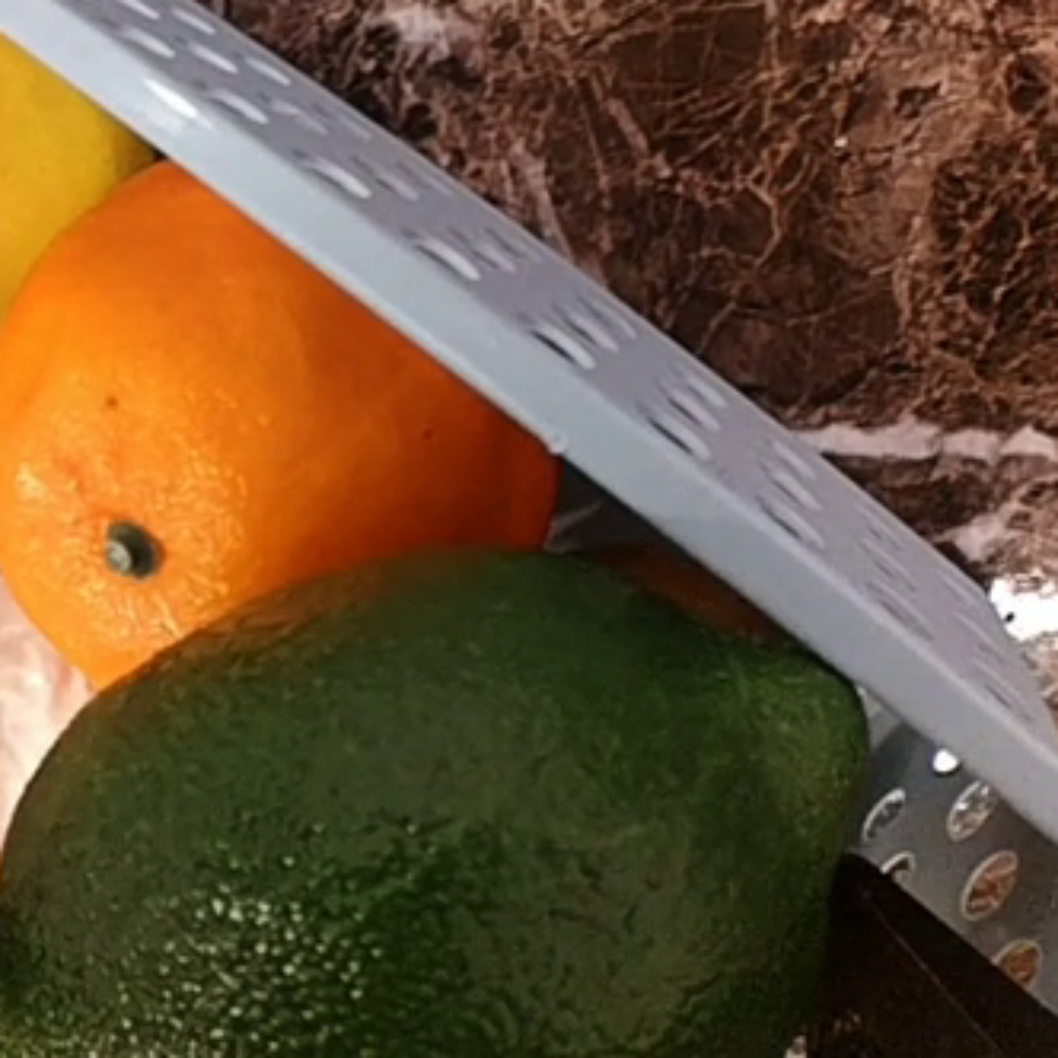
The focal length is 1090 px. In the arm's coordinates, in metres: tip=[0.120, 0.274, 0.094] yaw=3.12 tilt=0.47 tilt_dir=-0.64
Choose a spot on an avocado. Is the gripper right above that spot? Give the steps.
Avocado: pixel (457, 842)
Spot straight below the gripper: (588, 611)
Gap right in the picture ~ 0.013 m (measured parallel to the ground, though from here the point appears left of the landing spot)
Gap up in the picture ~ 0.025 m (measured parallel to the ground, though from here the point appears below the landing spot)
Picture right, in the arm's axes = (cos(yaw), sin(yaw)) = (cos(3.12), sin(3.12)) = (-1.000, 0.022)
Picture up, in the arm's axes = (-sin(yaw), cos(yaw)) = (-0.022, -1.000)
Move = gap right * picture right + gap up * picture up = 0.013 * (-1.000, 0.022) + 0.025 * (-0.022, -1.000) = (-0.014, -0.025) m
Target = tip + move = (0.120, 0.274) + (-0.014, -0.025) = (0.106, 0.249) m
Length of the move = sqrt((-0.014)**2 + (-0.025)**2) = 0.029 m
Lined up (within 0.02 m)? 0.029 >= 0.02, so no
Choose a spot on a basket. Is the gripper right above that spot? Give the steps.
Basket: pixel (428, 262)
Spot straight below the gripper: (588, 611)
Gap right in the picture ~ 0.003 m
Gap up in the picture ~ 0.061 m
Picture right, in the arm's axes = (cos(yaw), sin(yaw)) = (cos(3.12), sin(3.12)) = (-1.000, 0.022)
Picture up, in the arm's axes = (-sin(yaw), cos(yaw)) = (-0.022, -1.000)
Move = gap right * picture right + gap up * picture up = 0.003 * (-1.000, 0.022) + 0.061 * (-0.022, -1.000) = (-0.004, -0.061) m
Target = tip + move = (0.120, 0.274) + (-0.004, -0.061) = (0.116, 0.213) m
Length of the move = sqrt((-0.004)**2 + (-0.061)**2) = 0.061 m
Lined up (within 0.02 m)? 0.061 >= 0.02, so no
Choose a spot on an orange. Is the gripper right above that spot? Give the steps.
Orange: pixel (202, 434)
Spot straight below the gripper: (588, 611)
Gap right in the picture ~ -0.024 m
Gap up in the picture ~ 0.042 m
Picture right, in the arm's axes = (cos(yaw), sin(yaw)) = (cos(3.12), sin(3.12)) = (-1.000, 0.022)
Picture up, in the arm's axes = (-sin(yaw), cos(yaw)) = (-0.022, -1.000)
Move = gap right * picture right + gap up * picture up = -0.024 * (-1.000, 0.022) + 0.042 * (-0.022, -1.000) = (0.023, -0.043) m
Target = tip + move = (0.120, 0.274) + (0.023, -0.043) = (0.143, 0.231) m
Length of the move = sqrt(0.023**2 + (-0.043)**2) = 0.049 m
Lined up (within 0.02 m)? 0.049 >= 0.02, so no
